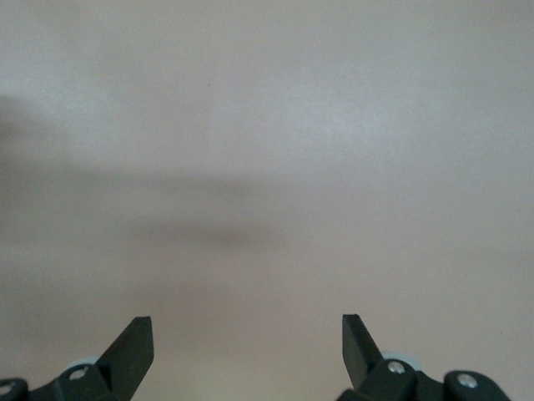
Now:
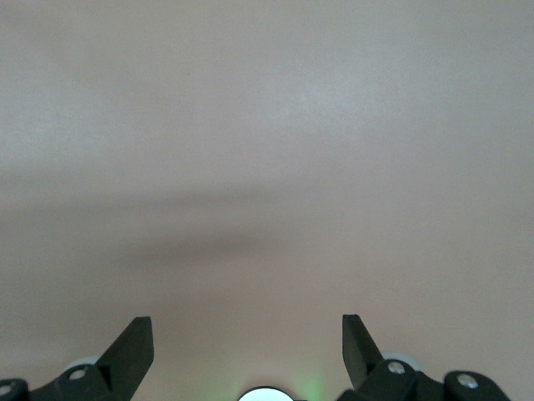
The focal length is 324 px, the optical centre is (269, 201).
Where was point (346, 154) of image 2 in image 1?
[361, 197]
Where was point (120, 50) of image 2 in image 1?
[136, 47]
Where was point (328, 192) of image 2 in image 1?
[335, 234]
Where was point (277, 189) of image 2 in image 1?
[282, 222]
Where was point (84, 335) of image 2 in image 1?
[46, 346]
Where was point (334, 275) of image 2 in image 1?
[327, 322]
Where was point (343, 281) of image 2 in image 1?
[336, 330]
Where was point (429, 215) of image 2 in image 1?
[438, 275]
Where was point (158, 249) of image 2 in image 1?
[143, 265]
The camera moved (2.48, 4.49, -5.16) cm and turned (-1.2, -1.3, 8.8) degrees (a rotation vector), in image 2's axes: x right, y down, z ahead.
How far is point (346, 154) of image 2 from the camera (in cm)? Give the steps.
In image 1: (361, 197)
Lens distortion: small
With the camera's turn undone = (361, 197) rotated by (1.2, 1.3, -8.8) degrees = (367, 175)
Shift in x = 367 - 346 = 21 px
Pixels from centre = 367 - 269 = 98 px
Depth = (focal length * move right - pixels from centre * move ahead) / shift = (324 * 2.48 - 98 * (-5.16)) / 21 = (803.52 - (-505.68)) / 21 = 1309.2 / 21 = 62.3 cm
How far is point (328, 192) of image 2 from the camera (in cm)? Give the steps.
In image 1: (335, 234)
Lens distortion: small
With the camera's turn undone = (335, 234) rotated by (1.2, 1.3, -8.8) degrees = (346, 216)
Shift in y = 216 - 192 = 24 px
Pixels from centre = 216 - 201 = 15 px
Depth = (focal length * move down - pixels from centre * move ahead) / shift = (324 * 4.49 - 15 * (-5.16)) / 24 = (1454.76 - (-77.4)) / 24 = 1532.16 / 24 = 63.8 cm
